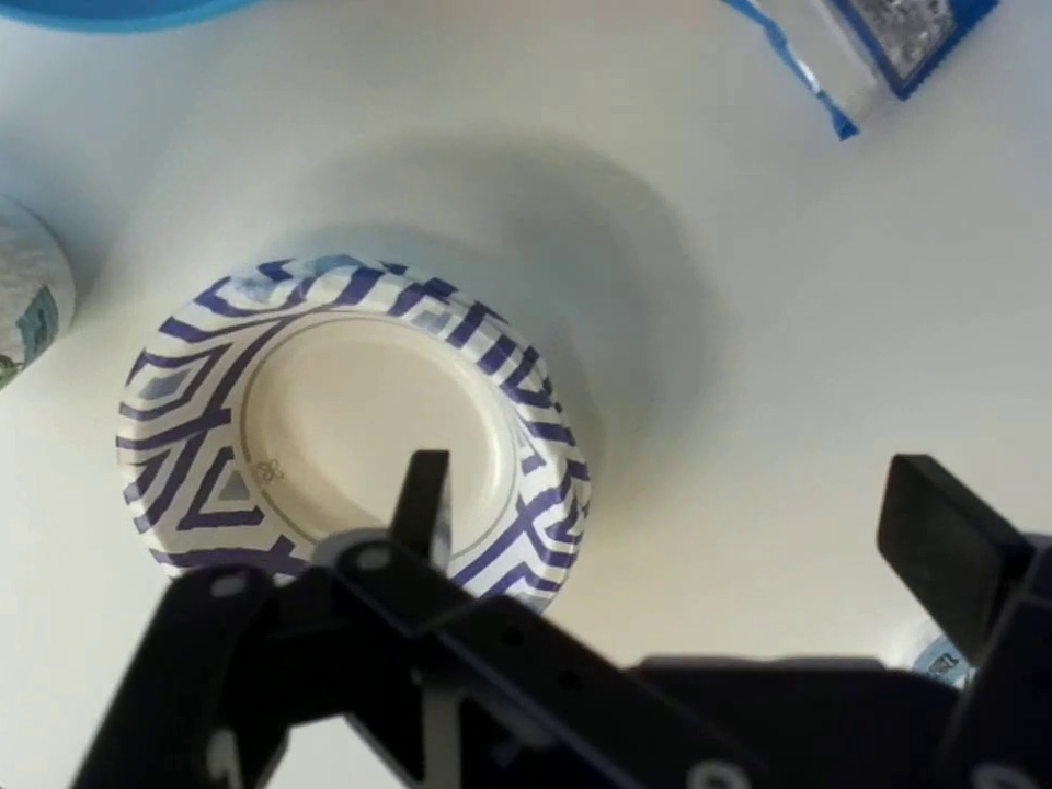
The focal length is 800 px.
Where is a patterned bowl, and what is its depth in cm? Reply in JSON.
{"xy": [328, 365], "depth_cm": 27.4}
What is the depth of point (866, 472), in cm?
27.8
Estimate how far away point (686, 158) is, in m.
0.239
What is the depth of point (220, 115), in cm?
24.6
